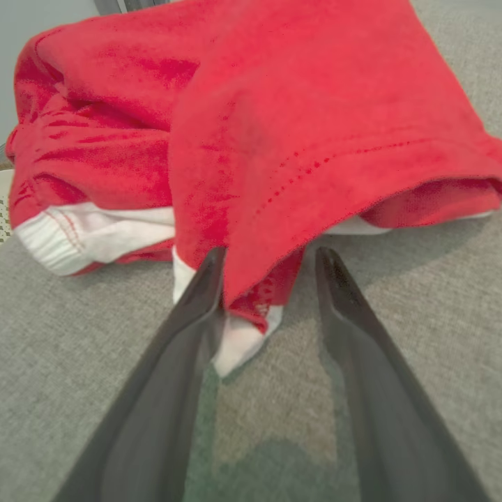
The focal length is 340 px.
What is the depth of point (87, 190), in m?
0.118
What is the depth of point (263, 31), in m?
0.114
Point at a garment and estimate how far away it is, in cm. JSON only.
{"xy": [242, 124], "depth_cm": 9.6}
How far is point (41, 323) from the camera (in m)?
0.116
